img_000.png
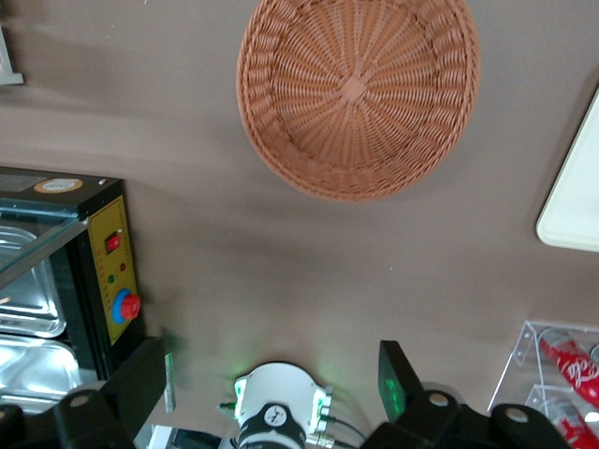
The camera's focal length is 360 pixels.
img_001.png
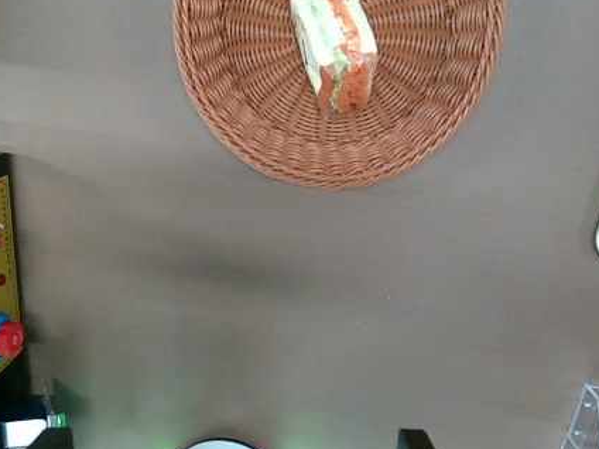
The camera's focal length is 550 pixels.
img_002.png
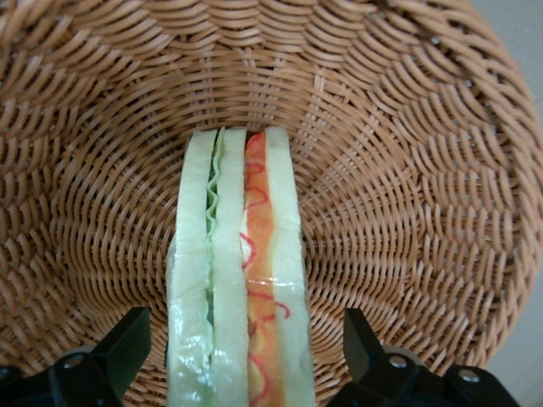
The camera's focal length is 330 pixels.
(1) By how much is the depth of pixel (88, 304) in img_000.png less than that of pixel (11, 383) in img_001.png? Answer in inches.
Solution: 5.2 inches
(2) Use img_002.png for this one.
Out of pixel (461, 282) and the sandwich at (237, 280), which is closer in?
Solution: The sandwich at (237, 280)
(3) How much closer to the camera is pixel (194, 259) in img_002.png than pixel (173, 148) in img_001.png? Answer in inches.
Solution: 18.4 inches
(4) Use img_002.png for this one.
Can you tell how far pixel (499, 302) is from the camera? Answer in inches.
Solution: Approximately 6.8 inches
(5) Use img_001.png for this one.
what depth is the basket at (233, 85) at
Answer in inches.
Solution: Approximately 22.0 inches
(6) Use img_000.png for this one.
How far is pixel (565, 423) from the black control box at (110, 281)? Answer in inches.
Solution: Approximately 29.3 inches
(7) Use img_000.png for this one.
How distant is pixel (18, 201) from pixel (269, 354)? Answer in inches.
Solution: Approximately 18.8 inches
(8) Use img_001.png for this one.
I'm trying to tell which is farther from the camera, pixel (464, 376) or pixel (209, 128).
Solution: Pixel (464, 376)
